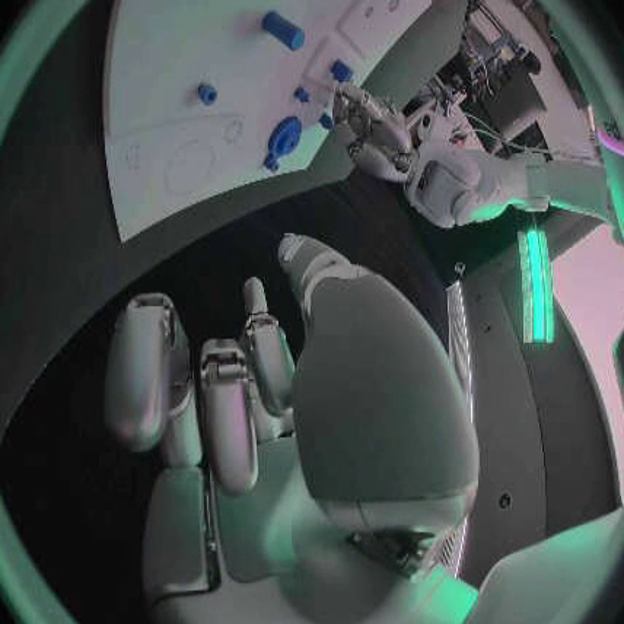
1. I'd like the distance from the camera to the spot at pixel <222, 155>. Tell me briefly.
The camera sees the spot at pixel <222, 155> at a depth of 0.198 m.
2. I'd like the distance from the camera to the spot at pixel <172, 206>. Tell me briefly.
The camera sees the spot at pixel <172, 206> at a depth of 0.190 m.
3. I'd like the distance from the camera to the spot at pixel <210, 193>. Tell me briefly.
The camera sees the spot at pixel <210, 193> at a depth of 0.234 m.
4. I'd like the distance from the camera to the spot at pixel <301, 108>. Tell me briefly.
The camera sees the spot at pixel <301, 108> at a depth of 0.234 m.
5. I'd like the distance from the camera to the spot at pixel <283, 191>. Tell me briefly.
The camera sees the spot at pixel <283, 191> at a depth of 0.451 m.
